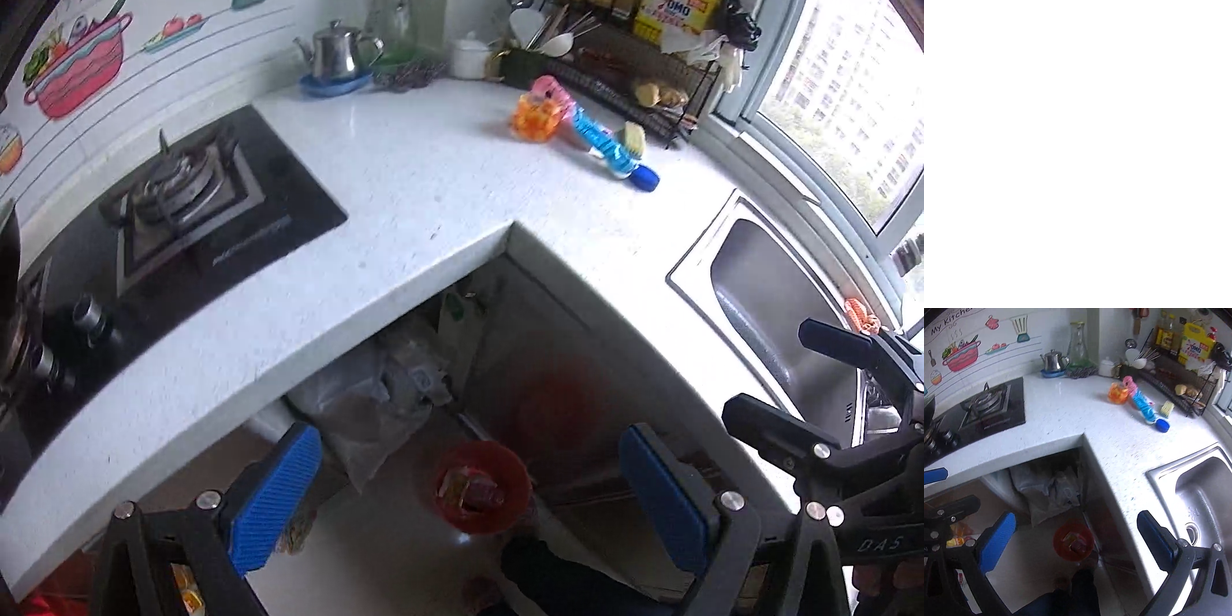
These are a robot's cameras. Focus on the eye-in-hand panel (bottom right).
Q: Work out how far point (1042, 430) is from the camera's viewpoint. Measure in metres. Round it. Return JSON.
A: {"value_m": 0.35}
Q: Work out how far point (972, 481) is from the camera's viewpoint. Measure in metres. Round it. Return JSON.
A: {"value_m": 0.37}
Q: Work out how far point (1019, 528) is from the camera's viewpoint. Measure in metres. Round it. Return JSON.
A: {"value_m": 0.94}
